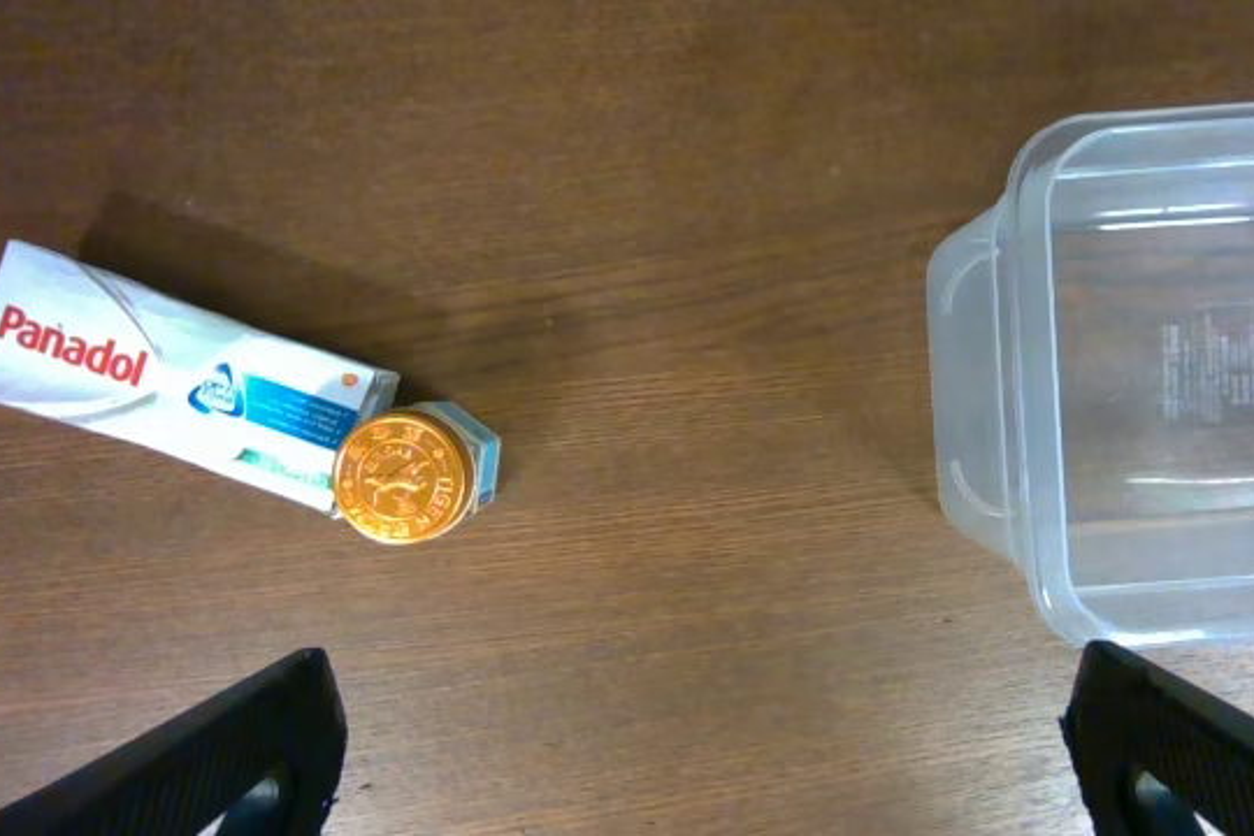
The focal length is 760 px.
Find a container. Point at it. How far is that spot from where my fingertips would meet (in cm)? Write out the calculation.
Where the fingertips would meet: pixel (706, 687), depth ≈ 9.5 cm
Container: pixel (1192, 291), depth ≈ 28.6 cm
Ahead = object depth − fingertip depth = 28.6 − 9.5 = 19.1 cm
Right of the fingertips ≈ 18.4 cm
Down from the fingertips ≈ -8.3 cm
Distance = √(ahead² + right² + down²) = √(19.1² + 18.4² + (-8.3)²) = 27.8 cm
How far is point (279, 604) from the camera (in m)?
0.268
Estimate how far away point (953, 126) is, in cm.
27.8
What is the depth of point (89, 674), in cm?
26.5
